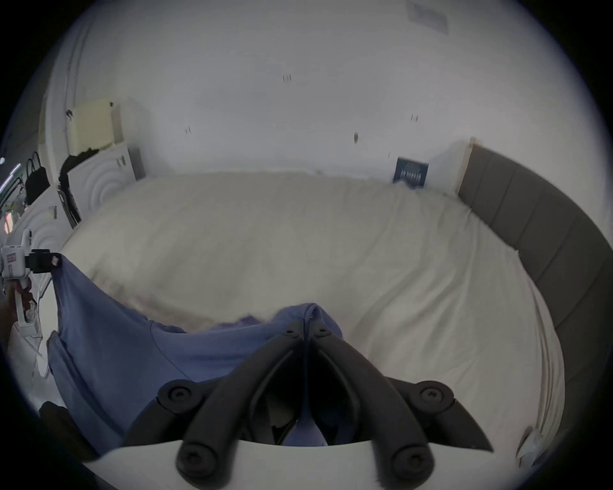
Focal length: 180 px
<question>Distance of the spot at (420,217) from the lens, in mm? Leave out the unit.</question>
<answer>493</answer>
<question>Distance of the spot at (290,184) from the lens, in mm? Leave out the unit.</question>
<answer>671</answer>
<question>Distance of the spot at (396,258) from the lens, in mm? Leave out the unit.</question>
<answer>350</answer>
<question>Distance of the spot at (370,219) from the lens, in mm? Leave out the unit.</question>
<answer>475</answer>
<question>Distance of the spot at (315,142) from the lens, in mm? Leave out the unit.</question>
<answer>795</answer>
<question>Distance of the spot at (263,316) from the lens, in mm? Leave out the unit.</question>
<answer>255</answer>
